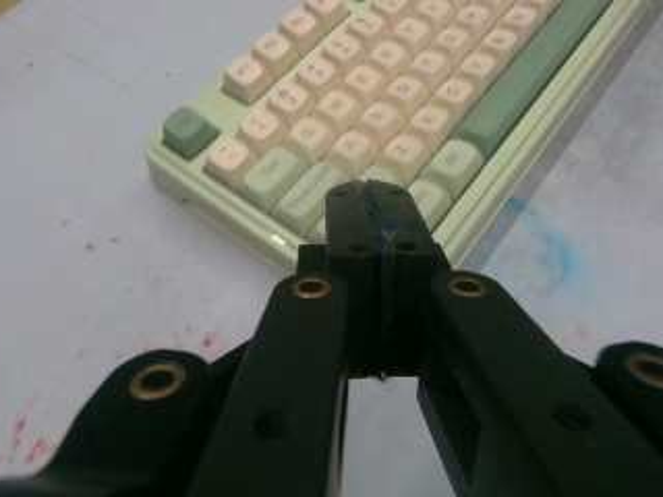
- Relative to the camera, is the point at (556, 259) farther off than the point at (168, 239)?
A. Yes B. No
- B. No
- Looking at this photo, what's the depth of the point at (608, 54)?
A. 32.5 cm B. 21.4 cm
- B. 21.4 cm
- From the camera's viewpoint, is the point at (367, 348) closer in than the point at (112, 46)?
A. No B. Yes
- B. Yes
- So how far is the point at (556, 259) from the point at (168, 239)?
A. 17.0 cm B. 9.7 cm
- A. 17.0 cm
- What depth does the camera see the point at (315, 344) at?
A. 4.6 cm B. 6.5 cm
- B. 6.5 cm
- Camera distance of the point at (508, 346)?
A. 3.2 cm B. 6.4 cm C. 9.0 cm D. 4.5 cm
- B. 6.4 cm
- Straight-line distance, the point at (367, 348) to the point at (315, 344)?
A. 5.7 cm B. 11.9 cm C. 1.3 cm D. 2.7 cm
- D. 2.7 cm
